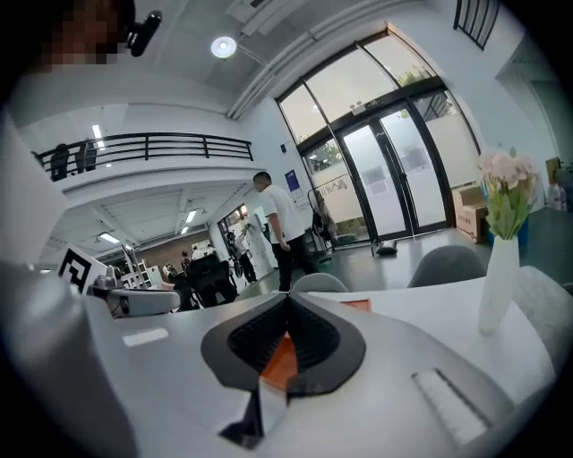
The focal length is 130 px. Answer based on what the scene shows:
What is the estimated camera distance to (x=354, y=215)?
253.1 centimetres

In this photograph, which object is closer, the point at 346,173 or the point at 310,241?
the point at 346,173

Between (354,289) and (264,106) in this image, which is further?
(264,106)

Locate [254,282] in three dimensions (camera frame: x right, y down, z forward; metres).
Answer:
(-0.851, 1.367, 3.124)

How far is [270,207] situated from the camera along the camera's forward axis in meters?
1.403

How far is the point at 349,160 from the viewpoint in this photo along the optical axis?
2319mm

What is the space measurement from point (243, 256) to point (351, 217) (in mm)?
2593

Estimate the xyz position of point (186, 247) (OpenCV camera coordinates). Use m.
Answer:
(-4.241, 0.853, 4.763)

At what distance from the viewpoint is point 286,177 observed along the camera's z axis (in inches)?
117.40

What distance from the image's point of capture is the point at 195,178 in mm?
2093

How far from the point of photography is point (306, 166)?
291.4 cm

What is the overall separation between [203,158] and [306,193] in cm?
220.0

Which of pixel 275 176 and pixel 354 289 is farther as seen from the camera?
pixel 275 176

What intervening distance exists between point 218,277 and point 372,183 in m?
2.810

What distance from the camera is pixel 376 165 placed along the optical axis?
2057 millimetres

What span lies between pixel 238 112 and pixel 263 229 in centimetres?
333.9

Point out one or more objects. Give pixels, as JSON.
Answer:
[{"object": "box", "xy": [278, 361]}]

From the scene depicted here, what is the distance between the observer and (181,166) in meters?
1.847
